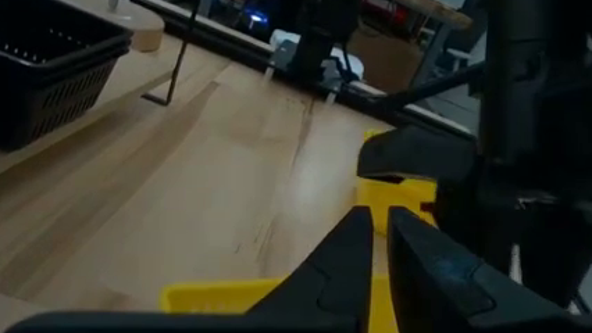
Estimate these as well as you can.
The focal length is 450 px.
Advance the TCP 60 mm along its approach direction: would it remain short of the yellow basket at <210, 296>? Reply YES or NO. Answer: YES
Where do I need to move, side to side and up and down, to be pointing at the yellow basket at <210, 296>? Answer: left by 78 mm, then down by 89 mm
